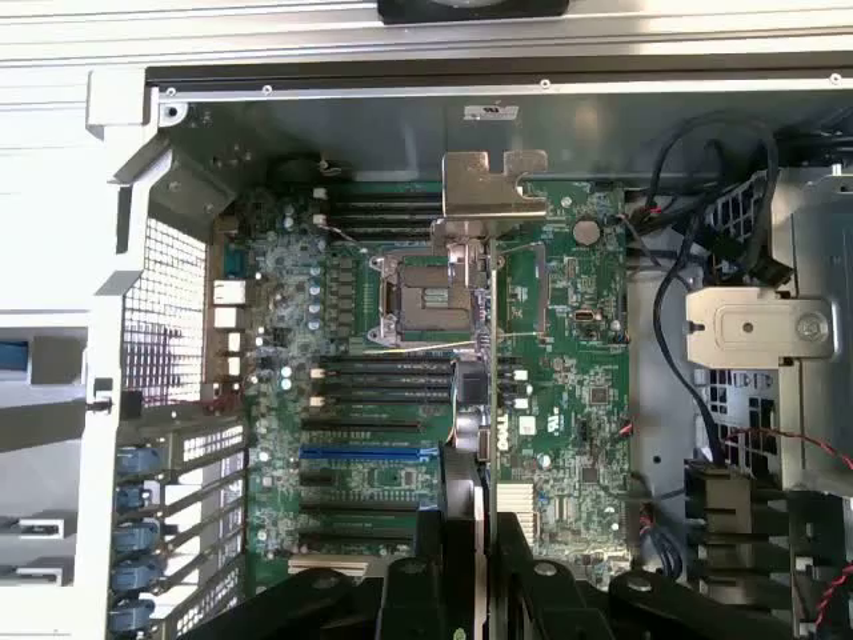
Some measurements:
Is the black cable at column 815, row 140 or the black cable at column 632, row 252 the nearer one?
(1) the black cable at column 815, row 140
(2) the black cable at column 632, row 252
(1) the black cable at column 815, row 140
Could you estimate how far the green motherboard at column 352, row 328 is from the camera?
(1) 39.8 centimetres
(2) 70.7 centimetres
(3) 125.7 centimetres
(1) 39.8 centimetres
